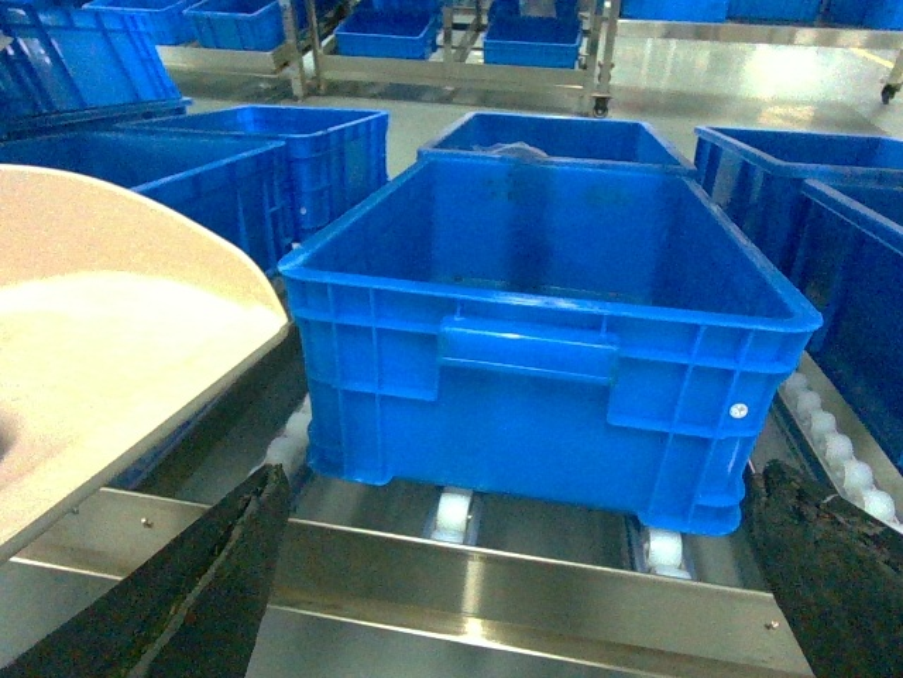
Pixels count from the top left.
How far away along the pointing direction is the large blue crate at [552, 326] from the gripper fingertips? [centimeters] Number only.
21.6
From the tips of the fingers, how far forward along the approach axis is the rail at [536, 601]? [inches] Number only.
6.1
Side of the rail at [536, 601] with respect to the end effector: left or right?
right
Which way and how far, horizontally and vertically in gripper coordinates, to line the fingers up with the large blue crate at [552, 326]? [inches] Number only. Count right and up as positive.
1.6, -3.3
